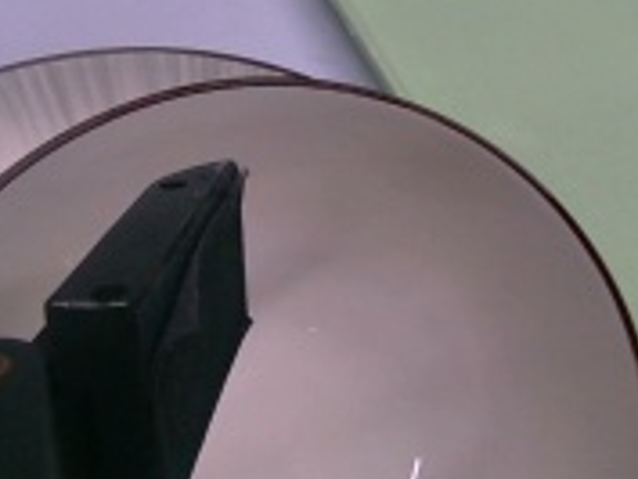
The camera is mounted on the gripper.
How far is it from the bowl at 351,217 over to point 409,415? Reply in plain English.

From the bowl at 351,217 to point 409,415 it is 4.6 cm.

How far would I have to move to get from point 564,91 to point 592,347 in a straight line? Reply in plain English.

A straight line from point 564,91 to point 592,347 would be 11.5 cm long.

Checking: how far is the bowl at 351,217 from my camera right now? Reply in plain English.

The distance from the camera to the bowl at 351,217 comes out to 16.2 cm.

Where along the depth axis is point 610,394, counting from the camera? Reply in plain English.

From where the picture was taken, point 610,394 is about 12.7 cm away.

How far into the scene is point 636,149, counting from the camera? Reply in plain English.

The range from the camera to point 636,149 is 21.7 cm.

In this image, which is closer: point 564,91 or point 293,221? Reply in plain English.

Measured from the camera, the closer of point 564,91 and point 293,221 is point 293,221.

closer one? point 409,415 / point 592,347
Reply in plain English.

In the comparison between point 409,415 and point 592,347, the closer to the camera is point 592,347.

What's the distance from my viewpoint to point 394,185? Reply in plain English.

Point 394,185 sits 15.2 cm from the camera.

